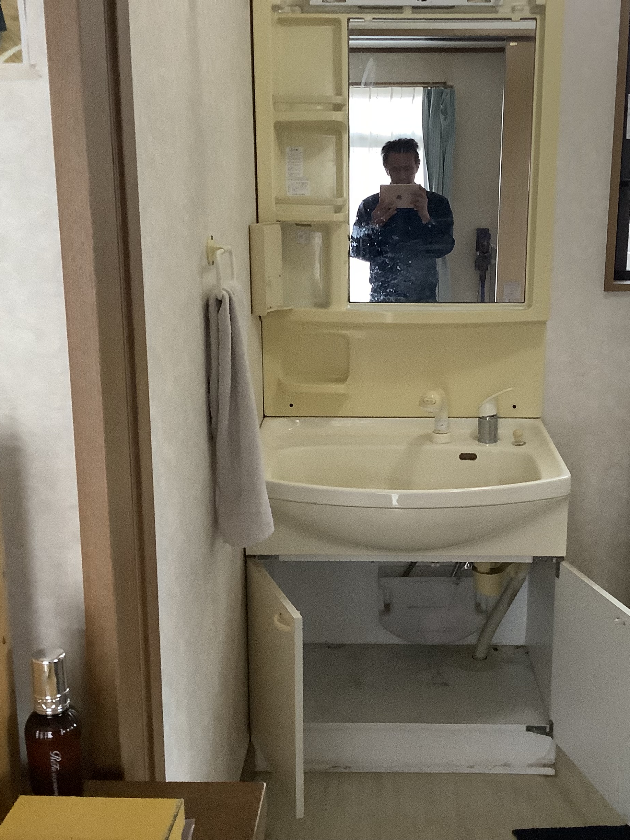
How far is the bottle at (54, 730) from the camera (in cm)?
137.1
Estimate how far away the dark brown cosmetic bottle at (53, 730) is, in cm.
137.1
